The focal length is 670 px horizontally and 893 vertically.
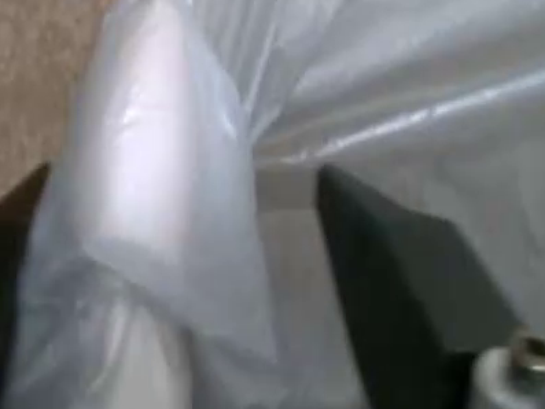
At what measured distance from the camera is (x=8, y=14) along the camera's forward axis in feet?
1.334

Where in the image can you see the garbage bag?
[430,11]

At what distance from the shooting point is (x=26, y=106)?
39.1 centimetres

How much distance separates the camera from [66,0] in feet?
1.389

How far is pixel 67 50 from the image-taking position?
0.413 m

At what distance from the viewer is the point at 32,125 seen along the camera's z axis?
1.273 feet
